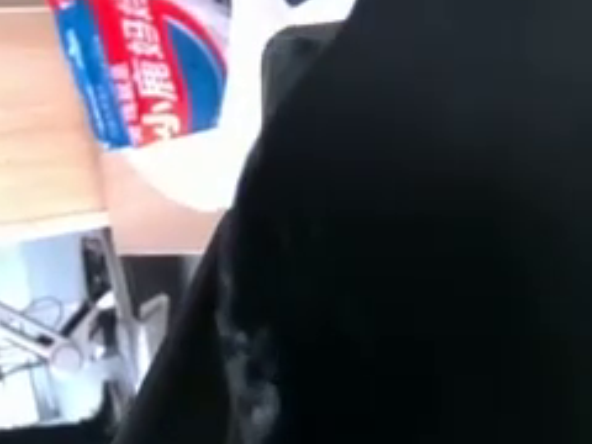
How much farther away does the point at 72,442 sit than the point at 168,45 (m)? Number only.
=> 2.646
what depth is the pack seen at 139,57 at
Answer in m. Number only.
=> 0.643
How do the point at 50,154 and the point at 218,82 compare, which is closer to the camera?
=> point at 218,82
